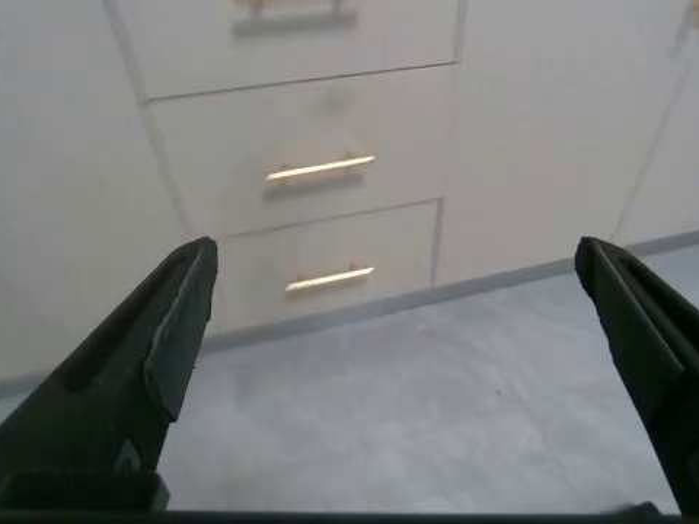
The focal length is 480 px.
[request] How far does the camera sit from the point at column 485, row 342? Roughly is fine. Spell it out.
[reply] Nine hundred two millimetres.
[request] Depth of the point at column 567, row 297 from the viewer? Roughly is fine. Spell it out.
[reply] Nine hundred sixty millimetres.
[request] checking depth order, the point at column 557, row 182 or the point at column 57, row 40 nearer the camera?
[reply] The point at column 57, row 40.
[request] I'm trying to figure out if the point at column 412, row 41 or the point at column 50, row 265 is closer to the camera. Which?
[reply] The point at column 412, row 41.
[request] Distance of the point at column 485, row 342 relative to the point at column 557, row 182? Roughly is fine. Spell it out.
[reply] Three hundred thirty-two millimetres.
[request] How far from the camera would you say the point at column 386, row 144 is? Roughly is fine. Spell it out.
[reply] Seven hundred seventeen millimetres.
